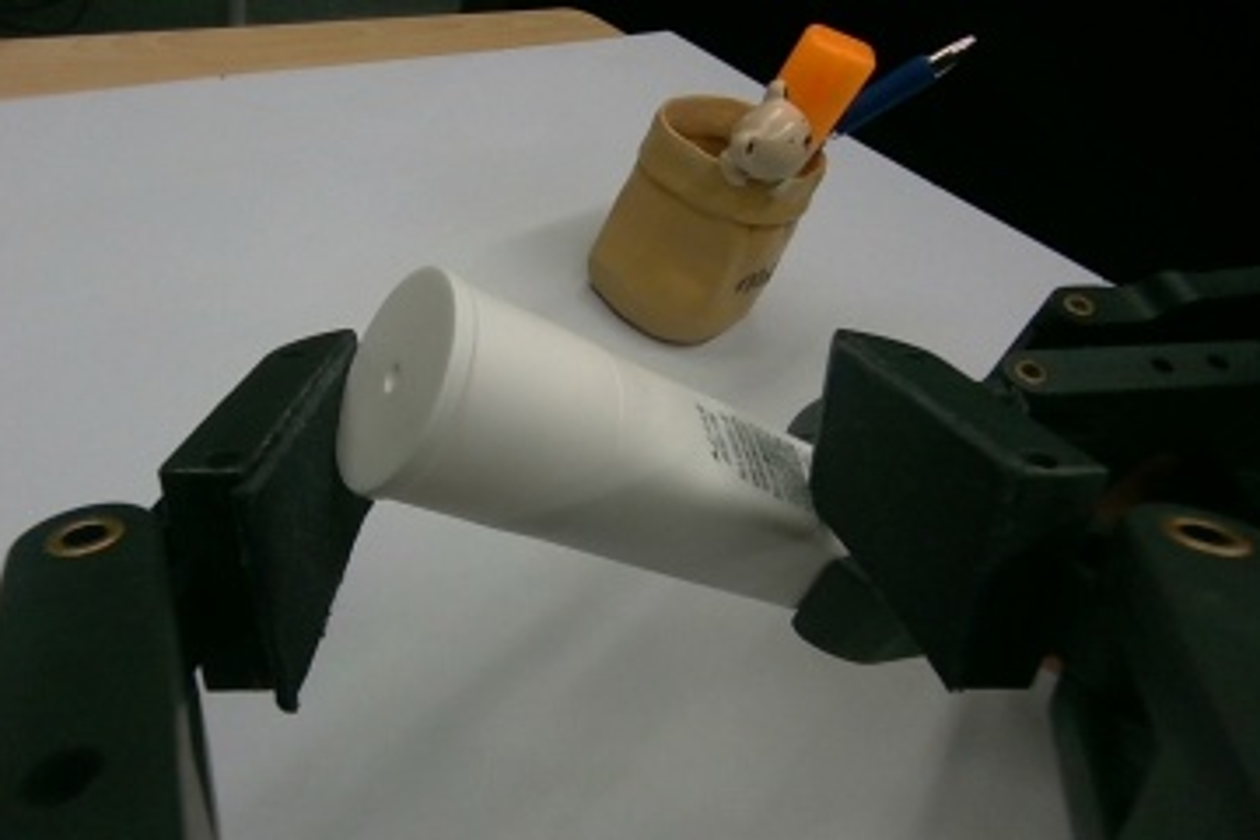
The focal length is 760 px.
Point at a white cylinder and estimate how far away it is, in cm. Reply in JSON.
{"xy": [509, 428], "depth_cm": 7.1}
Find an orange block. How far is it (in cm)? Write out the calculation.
Position in the image: (824, 75)
Edge pixels: (785, 59), (848, 103)
Apparent size = sqrt((848 - 785)**2 + (103 - 59)**2) = 77 px
Real size ~ 2.7 cm
Depth = focal length * real size / apparent size = 760 * 2.7 / 77 = 26.6 cm
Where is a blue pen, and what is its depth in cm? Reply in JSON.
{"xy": [911, 78], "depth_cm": 28.7}
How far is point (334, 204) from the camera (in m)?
0.33
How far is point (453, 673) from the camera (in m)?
0.20
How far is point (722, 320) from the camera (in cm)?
31.9
